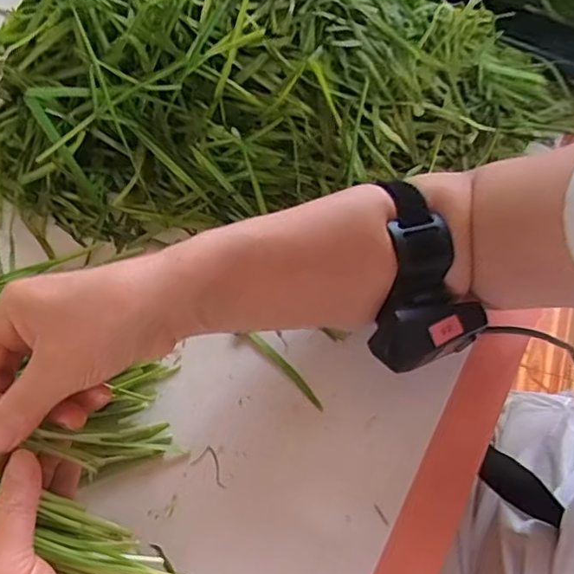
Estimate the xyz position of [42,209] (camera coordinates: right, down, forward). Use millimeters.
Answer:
(-200, -62, 456)

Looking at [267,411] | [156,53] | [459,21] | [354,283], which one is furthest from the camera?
[459,21]

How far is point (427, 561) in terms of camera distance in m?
0.332

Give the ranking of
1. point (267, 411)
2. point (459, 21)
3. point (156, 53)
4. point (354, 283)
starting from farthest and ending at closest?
point (459, 21) > point (156, 53) > point (267, 411) > point (354, 283)

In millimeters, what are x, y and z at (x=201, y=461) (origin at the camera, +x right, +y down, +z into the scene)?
(-57, 115, 357)

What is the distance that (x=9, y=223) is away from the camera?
458 millimetres

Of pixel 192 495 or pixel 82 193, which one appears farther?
pixel 82 193

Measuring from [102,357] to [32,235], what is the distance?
0.766 ft

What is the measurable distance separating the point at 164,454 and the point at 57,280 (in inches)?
5.57

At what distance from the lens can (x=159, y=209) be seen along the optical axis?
456 millimetres

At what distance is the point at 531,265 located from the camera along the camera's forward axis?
32.9 centimetres

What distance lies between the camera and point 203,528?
0.337 metres

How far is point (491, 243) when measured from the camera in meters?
0.344

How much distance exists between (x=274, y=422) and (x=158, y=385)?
85 mm

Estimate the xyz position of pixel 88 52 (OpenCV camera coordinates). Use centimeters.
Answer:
(-14.6, -16.8, 42.6)

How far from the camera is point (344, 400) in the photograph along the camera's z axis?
38.3cm

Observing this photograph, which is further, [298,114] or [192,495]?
[298,114]

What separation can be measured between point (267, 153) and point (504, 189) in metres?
0.187

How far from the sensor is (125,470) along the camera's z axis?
1.126ft

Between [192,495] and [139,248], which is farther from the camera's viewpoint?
[139,248]

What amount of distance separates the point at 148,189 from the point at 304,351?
187 millimetres

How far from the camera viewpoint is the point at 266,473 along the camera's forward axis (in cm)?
35.6

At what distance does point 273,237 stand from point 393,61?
0.203m
